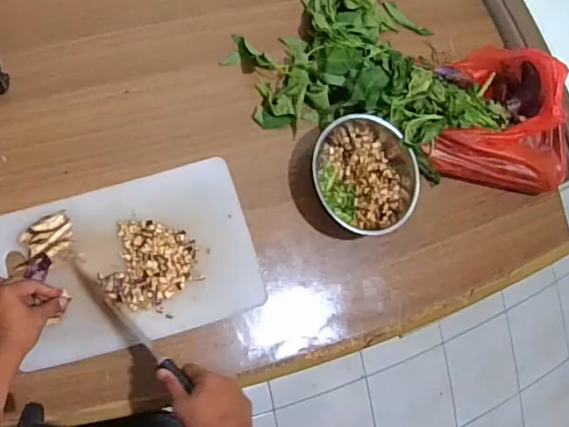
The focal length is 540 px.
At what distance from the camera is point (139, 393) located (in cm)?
70.7

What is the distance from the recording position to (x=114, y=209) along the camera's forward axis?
74.2 cm

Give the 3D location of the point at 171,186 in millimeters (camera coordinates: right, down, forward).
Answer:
(-165, -40, 773)

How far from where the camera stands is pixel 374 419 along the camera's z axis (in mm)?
1517

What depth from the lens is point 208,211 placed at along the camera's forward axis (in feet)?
2.573

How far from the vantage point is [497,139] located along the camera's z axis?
2.822ft

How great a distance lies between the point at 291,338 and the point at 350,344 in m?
0.101

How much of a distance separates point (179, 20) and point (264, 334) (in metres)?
0.510

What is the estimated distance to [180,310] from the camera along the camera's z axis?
0.743 metres

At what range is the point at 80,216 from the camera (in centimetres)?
72.1

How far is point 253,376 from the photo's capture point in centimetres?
75.6

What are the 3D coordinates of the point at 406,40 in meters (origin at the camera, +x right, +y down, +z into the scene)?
(0.244, -0.301, 0.954)

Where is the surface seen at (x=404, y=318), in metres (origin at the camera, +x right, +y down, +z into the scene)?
(0.203, 0.165, 0.849)

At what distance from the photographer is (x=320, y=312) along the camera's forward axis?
80.7 centimetres
